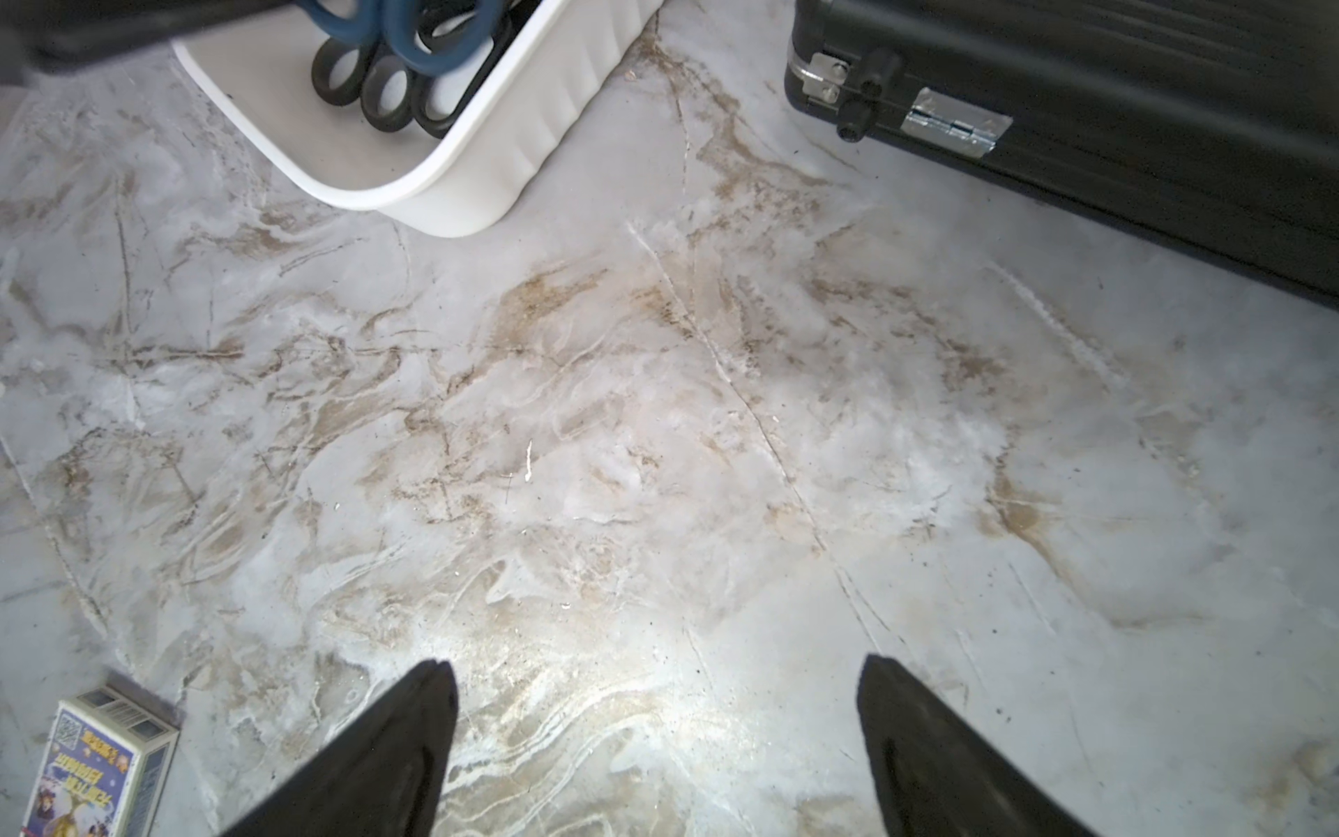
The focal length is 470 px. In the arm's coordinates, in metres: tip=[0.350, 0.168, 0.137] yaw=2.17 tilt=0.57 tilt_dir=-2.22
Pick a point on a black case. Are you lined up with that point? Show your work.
Black case: pixel (1169, 106)
Spot straight below the gripper: (715, 557)
Offset right in the picture ≈ 0.138 m
Offset up in the picture ≈ 0.140 m
Picture right, in the arm's axes = (cos(yaw), sin(yaw)) = (cos(2.17), sin(2.17)) = (-0.564, 0.826)
Picture up, in the arm's axes = (-sin(yaw), cos(yaw)) = (-0.826, -0.564)
Move = offset right · picture right + offset up · picture up = 0.138 · (-0.564, 0.826) + 0.140 · (-0.826, -0.564) = (-0.193, 0.035) m
Goal = tip + move = (0.350, 0.168) + (-0.193, 0.035) = (0.157, 0.203) m
Distance to move = √((-0.193)² + 0.035²) = 0.196 m
Lined up (within 0.02 m)? 0.196 ≥ 0.02, so no
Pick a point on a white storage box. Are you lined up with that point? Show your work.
White storage box: pixel (448, 184)
Spot straight below the gripper: (715, 557)
Offset right in the picture ≈ -0.099 m
Offset up in the picture ≈ 0.142 m
Picture right, in the arm's axes = (cos(yaw), sin(yaw)) = (cos(2.17), sin(2.17)) = (-0.564, 0.826)
Picture up, in the arm's axes = (-sin(yaw), cos(yaw)) = (-0.826, -0.564)
Move = offset right · picture right + offset up · picture up = -0.099 · (-0.564, 0.826) + 0.142 · (-0.826, -0.564) = (-0.061, -0.162) m
Goal = tip + move = (0.350, 0.168) + (-0.061, -0.162) = (0.289, 0.006) m
Distance to move = √((-0.061)² + (-0.162)²) = 0.173 m
Lined up (within 0.02 m)? 0.173 ≥ 0.02, so no
